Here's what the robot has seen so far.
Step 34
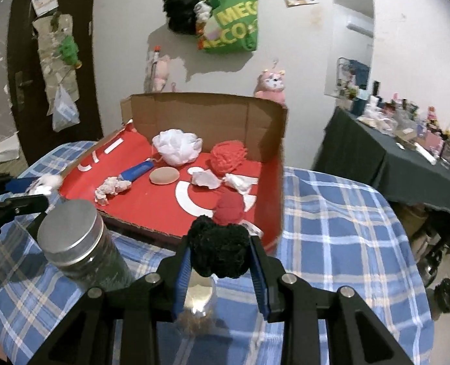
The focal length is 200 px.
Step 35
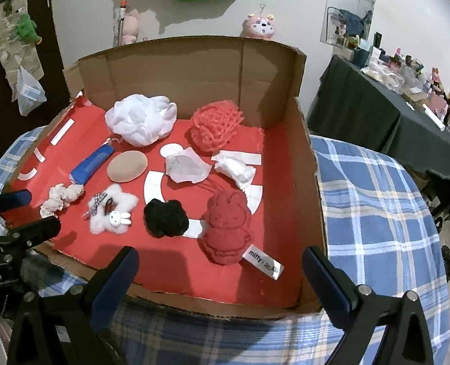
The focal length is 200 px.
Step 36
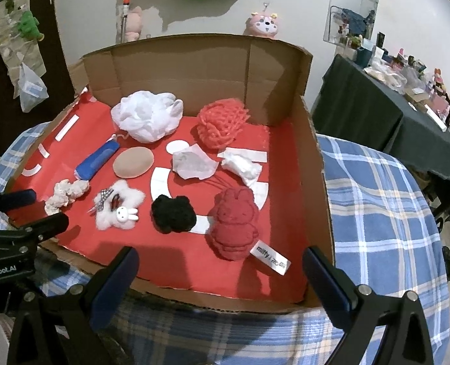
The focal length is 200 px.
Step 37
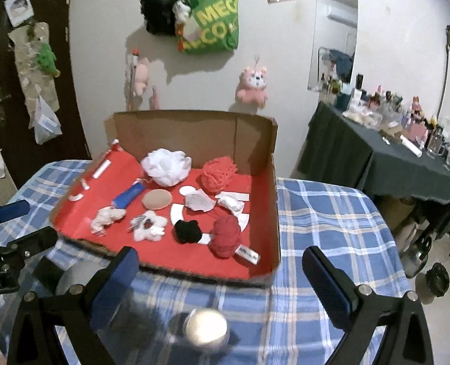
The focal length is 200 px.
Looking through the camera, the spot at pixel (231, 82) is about 111.2 centimetres away.
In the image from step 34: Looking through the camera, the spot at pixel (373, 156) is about 60.7 centimetres away.
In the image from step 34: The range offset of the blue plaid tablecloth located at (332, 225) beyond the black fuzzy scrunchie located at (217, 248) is 18.1 centimetres.
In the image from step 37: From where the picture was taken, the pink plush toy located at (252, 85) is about 102.5 centimetres away.
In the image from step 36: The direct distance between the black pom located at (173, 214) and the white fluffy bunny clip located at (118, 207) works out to 5.9 centimetres.
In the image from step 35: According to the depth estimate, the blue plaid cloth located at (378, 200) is 21.7 centimetres from the camera.
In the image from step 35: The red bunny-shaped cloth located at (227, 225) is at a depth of 16.1 centimetres.
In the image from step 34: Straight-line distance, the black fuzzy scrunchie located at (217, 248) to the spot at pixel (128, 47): 157.5 centimetres.
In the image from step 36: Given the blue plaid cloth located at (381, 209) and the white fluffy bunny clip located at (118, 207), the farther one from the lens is the blue plaid cloth.
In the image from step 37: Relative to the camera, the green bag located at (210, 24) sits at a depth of 77.3 centimetres.
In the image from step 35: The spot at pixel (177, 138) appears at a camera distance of 27.8 centimetres.
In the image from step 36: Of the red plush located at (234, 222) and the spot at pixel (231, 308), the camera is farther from the red plush located at (234, 222).
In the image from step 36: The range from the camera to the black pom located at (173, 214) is 16.9 centimetres.
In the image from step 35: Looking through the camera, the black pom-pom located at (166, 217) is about 16.7 centimetres away.
